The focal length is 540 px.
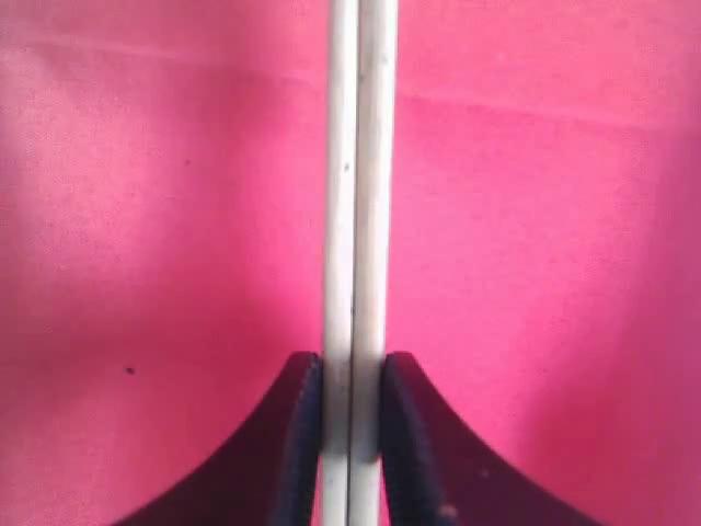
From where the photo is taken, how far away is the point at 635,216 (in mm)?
133

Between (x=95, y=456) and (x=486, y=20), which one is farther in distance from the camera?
(x=95, y=456)

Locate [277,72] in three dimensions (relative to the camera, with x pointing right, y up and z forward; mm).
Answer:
(-17, 40, 129)

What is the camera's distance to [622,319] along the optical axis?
138 mm

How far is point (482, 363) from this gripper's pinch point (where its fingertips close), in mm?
39

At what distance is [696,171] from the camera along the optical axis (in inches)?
5.13

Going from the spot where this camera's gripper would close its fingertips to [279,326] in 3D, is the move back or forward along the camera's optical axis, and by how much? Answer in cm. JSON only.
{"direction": "forward", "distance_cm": 2.0}

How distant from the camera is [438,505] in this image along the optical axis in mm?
64

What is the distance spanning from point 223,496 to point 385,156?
6.2 centimetres

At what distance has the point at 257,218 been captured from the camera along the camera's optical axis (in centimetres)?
13.5

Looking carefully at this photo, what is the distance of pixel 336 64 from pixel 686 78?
85 mm

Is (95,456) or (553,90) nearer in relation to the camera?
(553,90)

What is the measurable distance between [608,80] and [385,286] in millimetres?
74

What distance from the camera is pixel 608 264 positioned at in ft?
0.443

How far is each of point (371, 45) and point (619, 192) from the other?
0.242ft

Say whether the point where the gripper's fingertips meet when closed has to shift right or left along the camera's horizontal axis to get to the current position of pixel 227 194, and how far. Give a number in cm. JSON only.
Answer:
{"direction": "left", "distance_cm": 3.2}

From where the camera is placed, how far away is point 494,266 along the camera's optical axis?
13.6 cm

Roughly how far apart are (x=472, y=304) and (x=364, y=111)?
0.062m

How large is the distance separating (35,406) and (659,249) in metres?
0.166

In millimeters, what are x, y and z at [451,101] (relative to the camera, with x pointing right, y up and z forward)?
(25, 33, 129)

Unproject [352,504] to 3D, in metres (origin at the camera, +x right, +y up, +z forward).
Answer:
(0.001, -0.052, 0.108)

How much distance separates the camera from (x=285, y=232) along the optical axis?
136mm

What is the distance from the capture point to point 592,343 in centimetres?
13.9

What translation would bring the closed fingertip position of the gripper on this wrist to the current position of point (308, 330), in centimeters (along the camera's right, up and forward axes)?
(-1.2, 1.1, 2.0)
